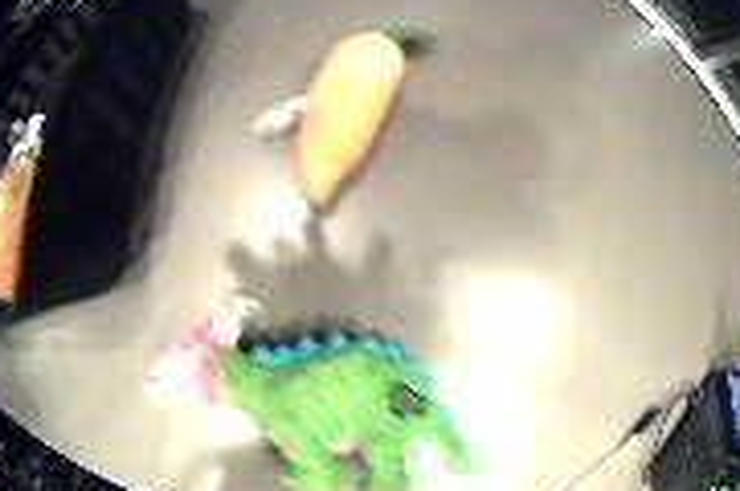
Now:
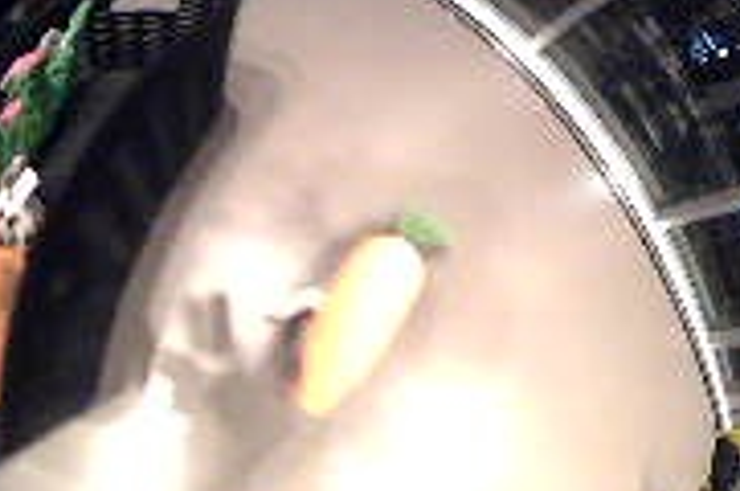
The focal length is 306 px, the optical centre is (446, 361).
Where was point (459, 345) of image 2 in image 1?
[472, 134]
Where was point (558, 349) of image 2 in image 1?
[593, 142]
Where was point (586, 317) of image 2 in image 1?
[621, 113]
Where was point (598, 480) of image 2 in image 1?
[666, 300]
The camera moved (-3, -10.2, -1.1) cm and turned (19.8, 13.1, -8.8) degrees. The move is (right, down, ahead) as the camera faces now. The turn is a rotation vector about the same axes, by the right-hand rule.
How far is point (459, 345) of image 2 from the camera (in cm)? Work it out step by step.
In image 1: (472, 134)
Lens distortion: too large to triangulate
Depth by eye ≈ 32.9 cm
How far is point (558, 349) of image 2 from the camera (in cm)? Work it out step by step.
In image 1: (593, 142)
Lens distortion: too large to triangulate
Depth by eye ≈ 41.6 cm
